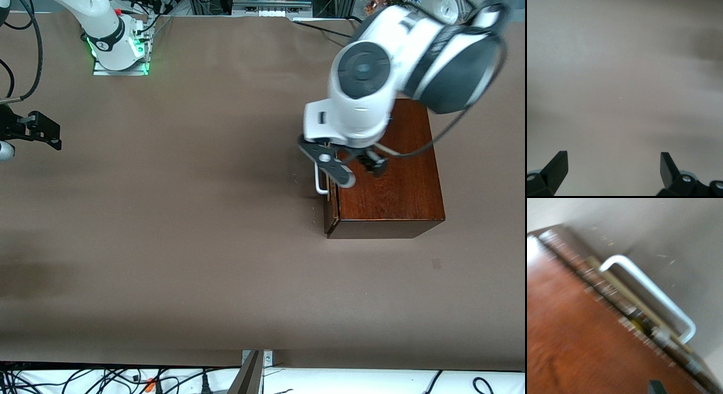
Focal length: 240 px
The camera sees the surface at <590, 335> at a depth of 283 mm.
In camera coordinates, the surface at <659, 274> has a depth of 488 mm.
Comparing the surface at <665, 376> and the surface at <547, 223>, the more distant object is the surface at <547, 223>.
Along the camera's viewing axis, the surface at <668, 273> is 489 mm out.
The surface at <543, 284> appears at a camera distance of 258 mm.
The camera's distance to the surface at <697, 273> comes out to 495 mm.
